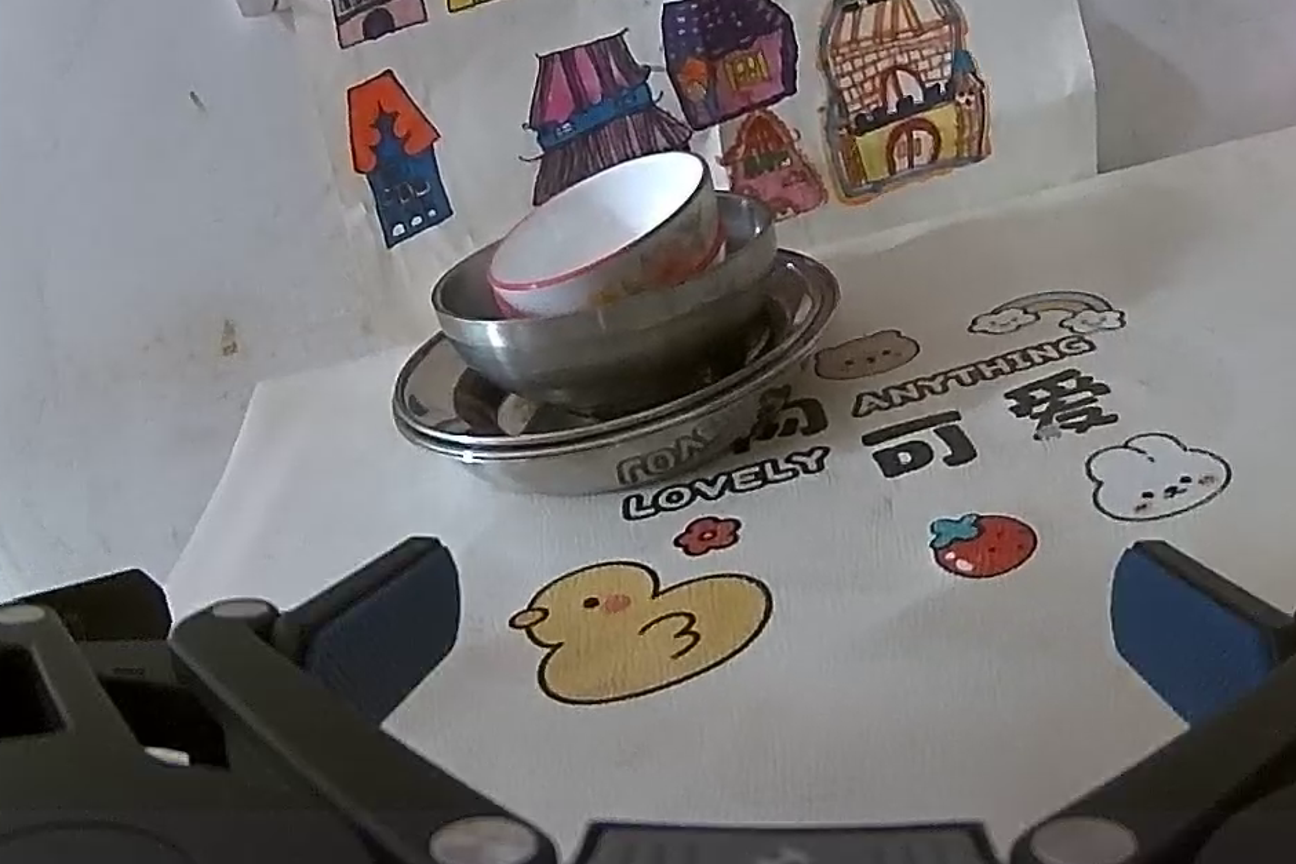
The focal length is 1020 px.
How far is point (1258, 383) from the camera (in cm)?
30.8
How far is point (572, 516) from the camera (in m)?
0.326
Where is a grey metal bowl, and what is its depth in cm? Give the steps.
Location: (632, 354)
Opposite edges: (460, 353), (762, 282)
Span in the image = sqrt((762 - 460)**2 + (353 - 282)**2) = 310 px
Real span ~ 10.7 cm
Depth = focal length * real span / span in the image = 1020 * 10.7 / 310 = 35.2 cm
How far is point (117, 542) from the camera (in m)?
0.508
